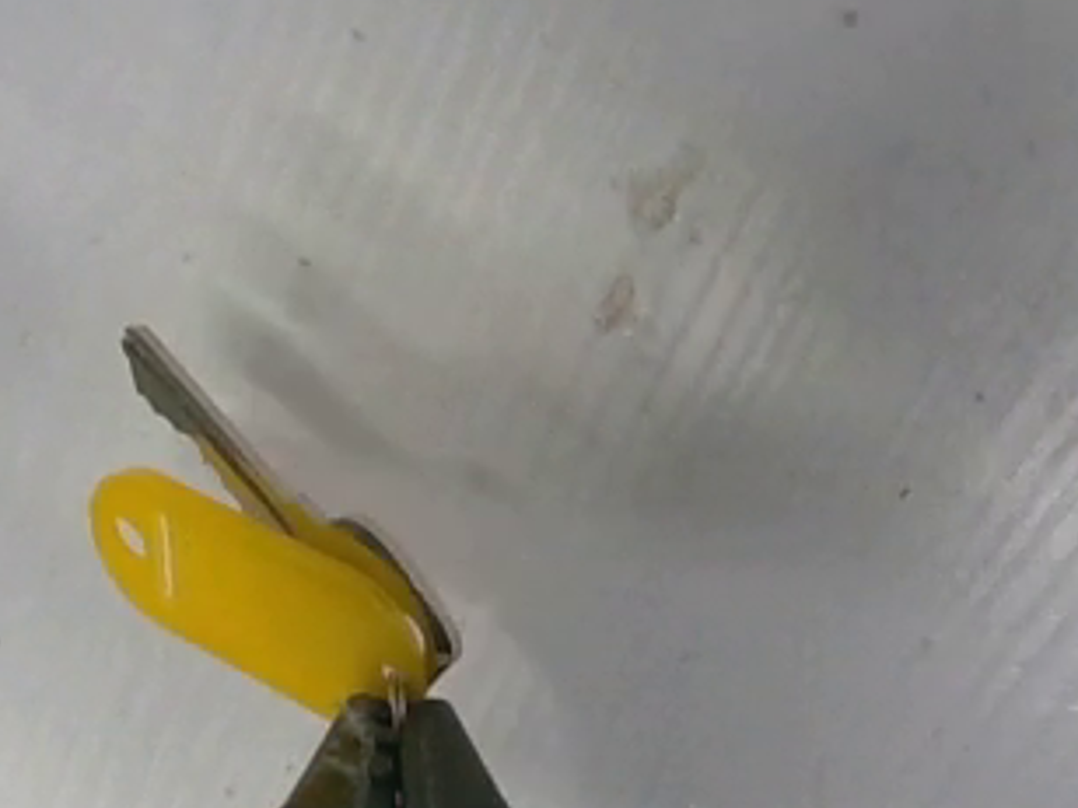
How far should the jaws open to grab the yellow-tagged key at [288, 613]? Approx. 1.7cm.
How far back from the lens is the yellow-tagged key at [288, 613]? Approx. 15.8cm.
